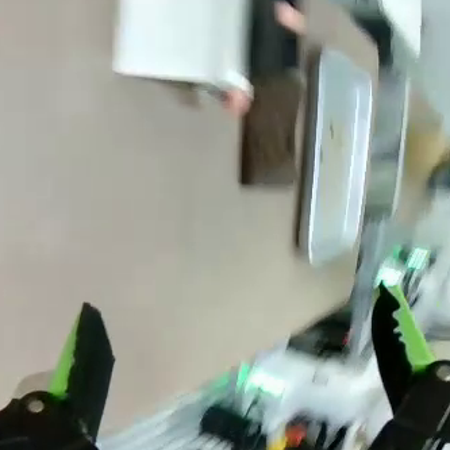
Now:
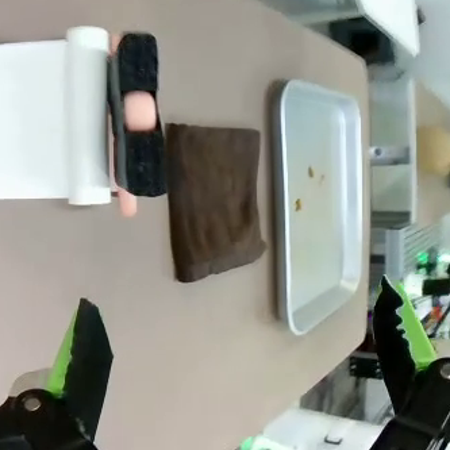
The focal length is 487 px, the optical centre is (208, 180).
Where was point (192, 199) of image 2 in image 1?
[257, 121]
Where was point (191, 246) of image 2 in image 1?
[254, 155]
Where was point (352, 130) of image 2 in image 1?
[364, 104]
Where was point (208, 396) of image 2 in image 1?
[245, 298]
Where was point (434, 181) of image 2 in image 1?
[415, 180]
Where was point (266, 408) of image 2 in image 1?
[280, 327]
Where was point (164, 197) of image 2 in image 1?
[238, 116]
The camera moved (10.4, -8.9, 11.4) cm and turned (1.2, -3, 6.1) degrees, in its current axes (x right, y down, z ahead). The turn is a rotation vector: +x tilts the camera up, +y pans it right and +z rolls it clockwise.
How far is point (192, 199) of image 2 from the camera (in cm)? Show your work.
Same point in image 1: (257, 121)
Lens distortion: small
Corrected for the turn = (257, 121) rotated by (-1.2, 3, -6.1) degrees = (277, 125)
Shift in x = 277 − 192 = 85 px
Pixels from centre = 277 − 208 = 69 px
Depth = (focal length × move right − pixels from centre × move ahead) / shift = (487 × 10.4 − 69 × 11.4) / 85 = (5064.8 − 786.6) / 85 = 4278.2 / 85 = 50.3 cm
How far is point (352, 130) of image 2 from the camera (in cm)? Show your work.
Same point in image 1: (364, 104)
Lens distortion: too large to triangulate
Estimated depth ≈ 88.4 cm
